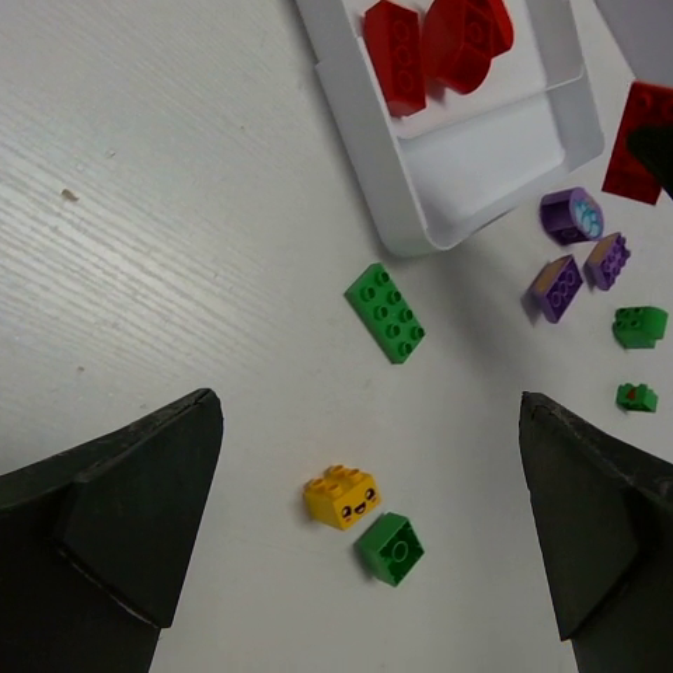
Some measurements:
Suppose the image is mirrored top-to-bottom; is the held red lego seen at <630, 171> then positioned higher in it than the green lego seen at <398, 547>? no
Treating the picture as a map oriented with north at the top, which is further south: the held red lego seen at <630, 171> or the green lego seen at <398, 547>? the green lego
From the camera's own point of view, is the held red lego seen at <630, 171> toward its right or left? right
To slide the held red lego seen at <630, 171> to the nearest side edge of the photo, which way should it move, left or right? right
